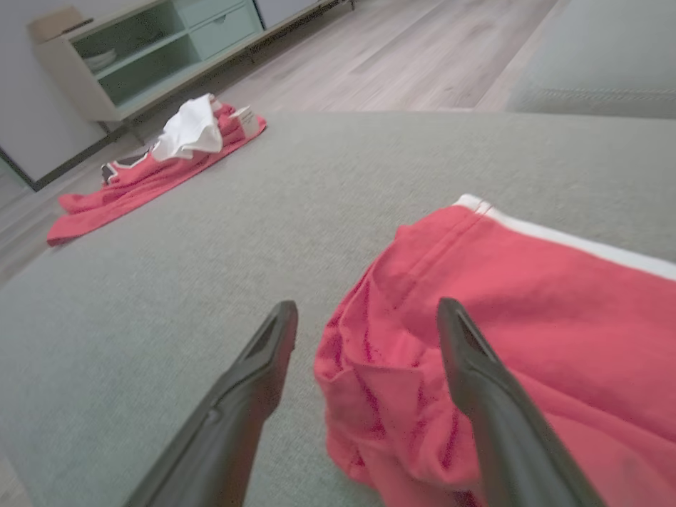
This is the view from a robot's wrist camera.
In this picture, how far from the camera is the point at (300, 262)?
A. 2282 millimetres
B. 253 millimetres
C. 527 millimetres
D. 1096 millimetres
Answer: B. 253 millimetres
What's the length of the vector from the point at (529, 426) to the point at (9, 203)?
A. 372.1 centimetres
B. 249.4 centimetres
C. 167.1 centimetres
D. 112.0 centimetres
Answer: B. 249.4 centimetres
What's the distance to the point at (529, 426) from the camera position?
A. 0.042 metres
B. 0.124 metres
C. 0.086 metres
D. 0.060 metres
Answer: D. 0.060 metres
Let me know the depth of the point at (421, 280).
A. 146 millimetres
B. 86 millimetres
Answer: A. 146 millimetres
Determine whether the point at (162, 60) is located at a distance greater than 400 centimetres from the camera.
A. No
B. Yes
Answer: A. No
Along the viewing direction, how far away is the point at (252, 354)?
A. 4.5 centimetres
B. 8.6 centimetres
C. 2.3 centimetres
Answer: B. 8.6 centimetres
